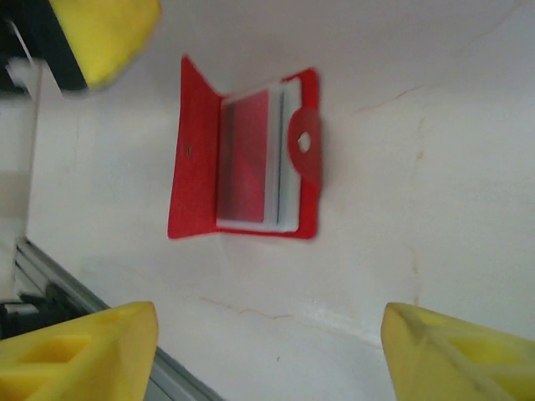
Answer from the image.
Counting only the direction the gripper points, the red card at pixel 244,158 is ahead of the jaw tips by 142 millimetres.
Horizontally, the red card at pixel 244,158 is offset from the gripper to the left.
